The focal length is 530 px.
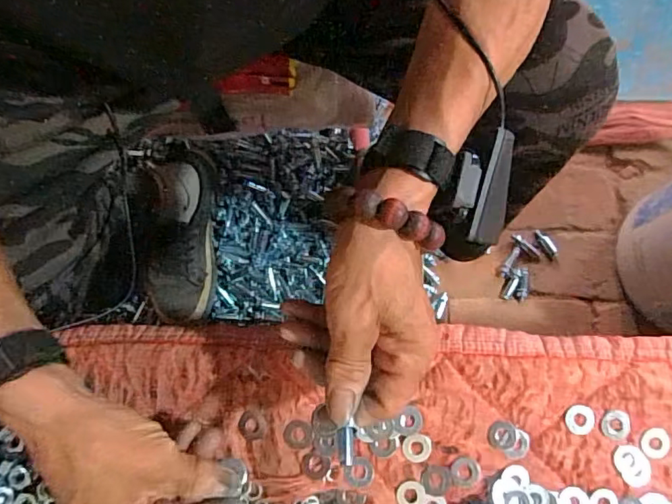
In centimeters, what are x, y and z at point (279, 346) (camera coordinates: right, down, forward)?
(-4.4, 7.4, 41.9)

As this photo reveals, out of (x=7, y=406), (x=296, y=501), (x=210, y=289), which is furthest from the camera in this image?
(x=210, y=289)

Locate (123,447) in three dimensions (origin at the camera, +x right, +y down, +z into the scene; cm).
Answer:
(-12.3, 11.4, 31.5)

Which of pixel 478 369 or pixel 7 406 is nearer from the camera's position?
pixel 7 406

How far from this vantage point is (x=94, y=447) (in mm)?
307

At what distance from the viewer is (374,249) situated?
298 mm

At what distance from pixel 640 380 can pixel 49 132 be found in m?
0.509

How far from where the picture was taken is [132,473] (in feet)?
1.035

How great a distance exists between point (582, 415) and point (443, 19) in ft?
0.994

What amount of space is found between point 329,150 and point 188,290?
11.86 inches

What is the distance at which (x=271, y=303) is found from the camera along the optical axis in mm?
838

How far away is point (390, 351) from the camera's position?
31.1 cm

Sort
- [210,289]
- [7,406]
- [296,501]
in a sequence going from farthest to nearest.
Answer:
1. [210,289]
2. [296,501]
3. [7,406]

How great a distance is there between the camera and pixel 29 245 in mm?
446

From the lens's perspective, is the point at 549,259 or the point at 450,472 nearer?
the point at 450,472

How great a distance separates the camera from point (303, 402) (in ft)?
1.328

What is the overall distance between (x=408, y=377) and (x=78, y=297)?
1.443 feet

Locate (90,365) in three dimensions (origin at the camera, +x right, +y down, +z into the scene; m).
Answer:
(-0.191, 0.088, 0.423)

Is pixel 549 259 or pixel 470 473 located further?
pixel 549 259

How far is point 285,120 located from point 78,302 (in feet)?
1.021

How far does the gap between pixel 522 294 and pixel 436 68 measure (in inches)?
24.48

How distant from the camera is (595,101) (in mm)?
371

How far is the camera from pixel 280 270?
2.752ft
